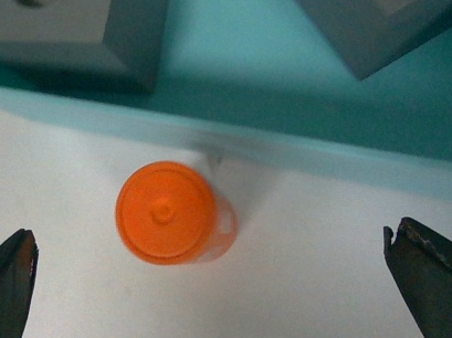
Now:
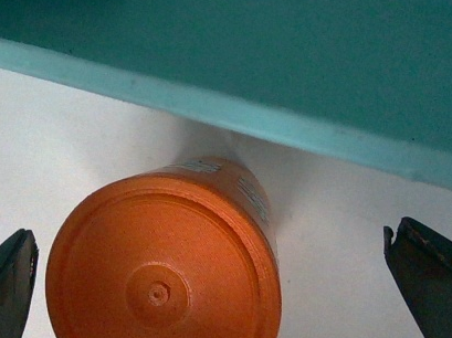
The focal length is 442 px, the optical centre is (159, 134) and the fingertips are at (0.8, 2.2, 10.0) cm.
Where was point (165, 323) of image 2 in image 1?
[165, 222]
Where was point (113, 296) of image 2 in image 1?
[143, 213]
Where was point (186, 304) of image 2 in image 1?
[175, 214]
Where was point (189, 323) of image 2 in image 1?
[176, 222]
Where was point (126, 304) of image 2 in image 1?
[148, 216]
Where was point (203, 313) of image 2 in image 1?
[183, 217]
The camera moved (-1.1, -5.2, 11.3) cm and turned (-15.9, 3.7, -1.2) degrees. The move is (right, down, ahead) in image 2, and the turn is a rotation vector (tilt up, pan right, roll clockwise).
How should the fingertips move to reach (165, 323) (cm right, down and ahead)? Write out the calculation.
In image 1: (165, 222)
Lens distortion: small
Without the rotation = (165, 222) rotated by (15.9, -3.7, 1.2) degrees = (136, 98)
Shift in y = 98 - 323 = -225 px
Pixels from centre = 98 - 134 = -36 px
Depth = (focal length · move down - pixels from centre · move ahead) / shift = (442 · (-5.2) - (-36) · 11.3) / (-225) = (-2298.4 - (-406.8)) / (-225) = -1891.6 / (-225) = 8.4 cm
Right of the camera = (x - centre x) · depth / focal length = (165 - 159) · 8.4 / 442 = 0.1 cm
Down from the camera = (y - centre y) · depth / focal length = (323 - 134) · 8.4 / 442 = 3.6 cm
From the fingertips = (right, down, depth) - fingertips = (0.1, 3.6, 8.4) - (0.8, 2.2, 10.0) = (-0.7, 1.4, -1.6) cm
If I closed now, would that point be between the fingertips? yes
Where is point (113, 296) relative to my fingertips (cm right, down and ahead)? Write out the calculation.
In image 1: (143, 213)
Lens distortion: small
Without the rotation = (143, 213) rotated by (15.9, -3.7, 1.2) degrees = (114, 89)
Shift in y = 89 - 296 = -207 px
Pixels from centre = 89 - 134 = -45 px
Depth = (focal length · move down - pixels from centre · move ahead) / shift = (442 · (-5.2) - (-45) · 11.3) / (-207) = (-2298.4 - (-508.5)) / (-207) = -1789.9 / (-207) = 8.6 cm
Right of the camera = (x - centre x) · depth / focal length = (113 - 159) · 8.6 / 442 = -0.9 cm
Down from the camera = (y - centre y) · depth / focal length = (296 - 134) · 8.6 / 442 = 3.2 cm
From the fingertips = (right, down, depth) - fingertips = (-0.9, 3.2, 8.6) - (0.8, 2.2, 10.0) = (-1.7, 1.0, -1.4) cm
If I closed now, would that point be between the fingertips? yes
